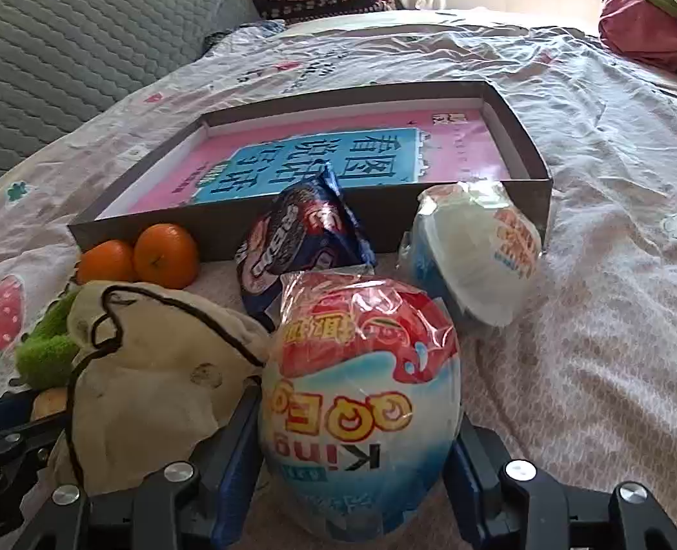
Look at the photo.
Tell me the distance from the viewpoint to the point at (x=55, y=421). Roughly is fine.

roughly 0.12 m

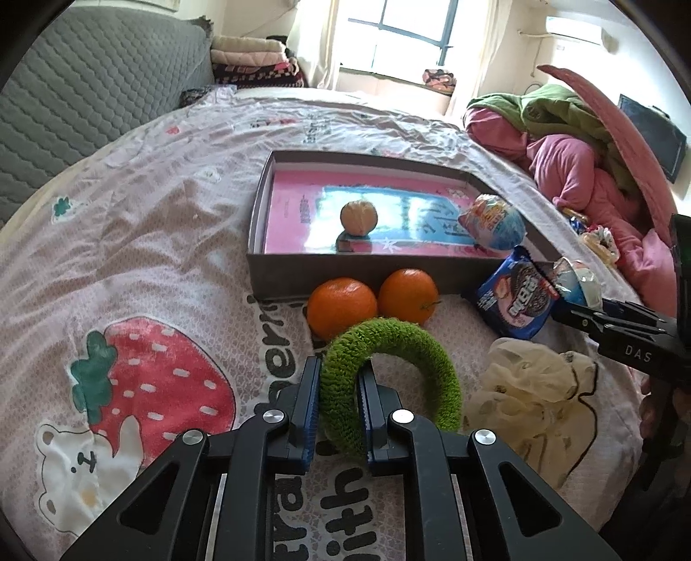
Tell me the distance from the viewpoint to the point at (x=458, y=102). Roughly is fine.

roughly 2.14 m

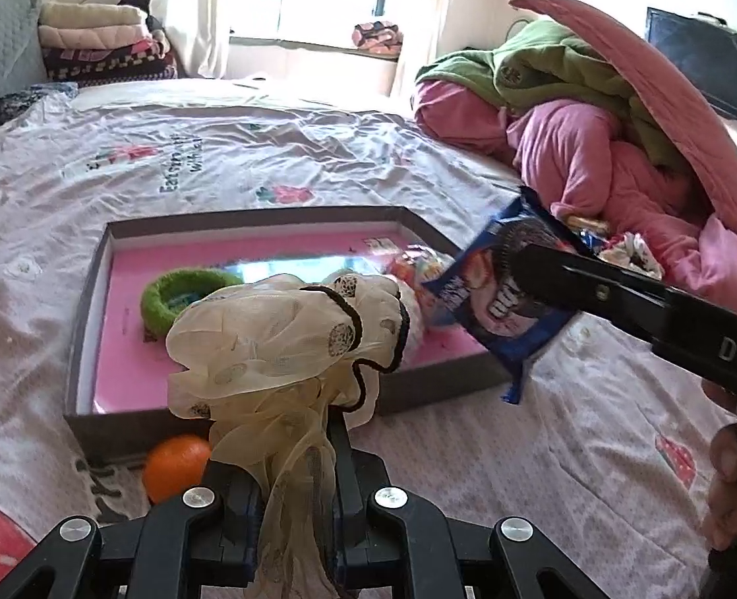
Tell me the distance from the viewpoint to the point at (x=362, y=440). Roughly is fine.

roughly 0.21 m

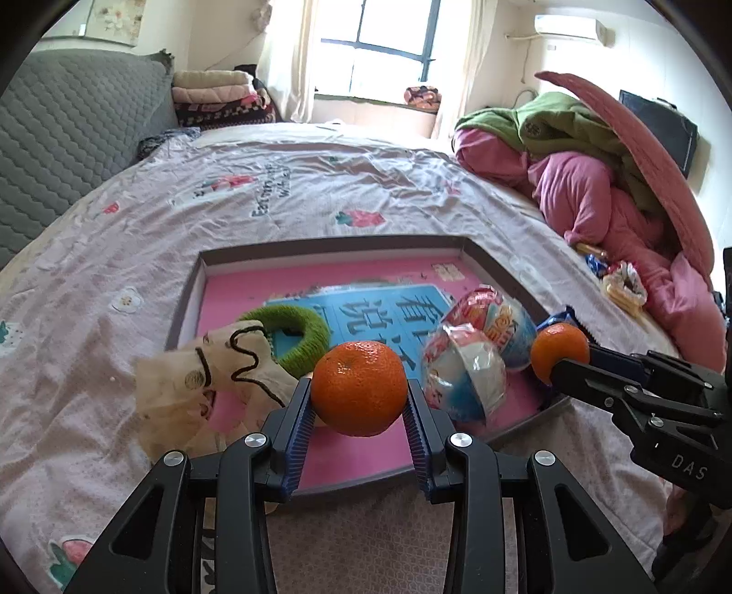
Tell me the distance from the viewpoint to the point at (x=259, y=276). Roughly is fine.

roughly 0.26 m

